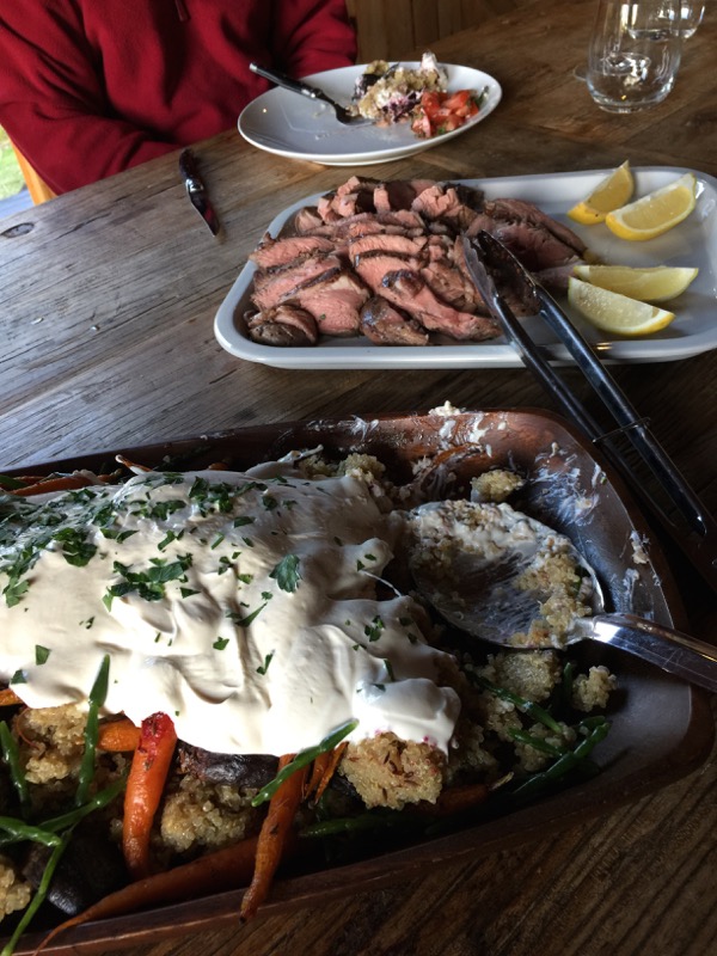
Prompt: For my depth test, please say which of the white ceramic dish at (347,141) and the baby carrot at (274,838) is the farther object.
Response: The white ceramic dish

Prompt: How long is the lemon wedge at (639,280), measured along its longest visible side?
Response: 8.4cm

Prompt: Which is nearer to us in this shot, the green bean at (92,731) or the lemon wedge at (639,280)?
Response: The green bean

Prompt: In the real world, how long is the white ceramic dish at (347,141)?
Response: 26.3cm

